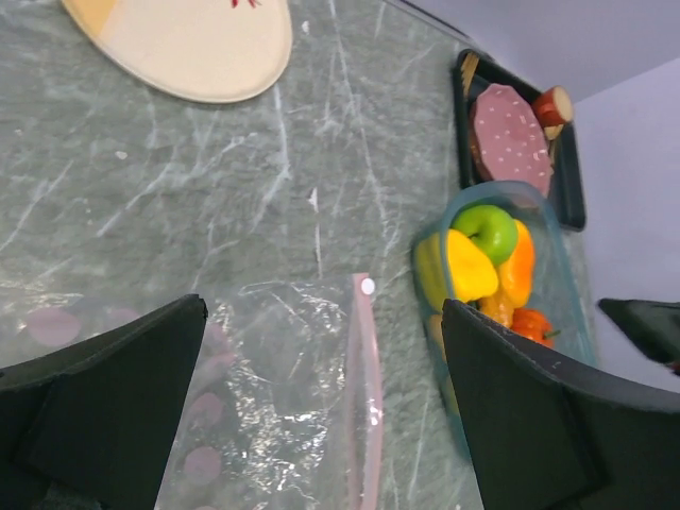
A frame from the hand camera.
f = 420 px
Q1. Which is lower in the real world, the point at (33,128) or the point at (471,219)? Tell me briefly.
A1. Of the point at (33,128) and the point at (471,219), the point at (33,128) is lower.

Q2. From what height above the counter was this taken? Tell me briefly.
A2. The lens's height over the counter is 34 cm.

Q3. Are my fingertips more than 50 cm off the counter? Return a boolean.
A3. false

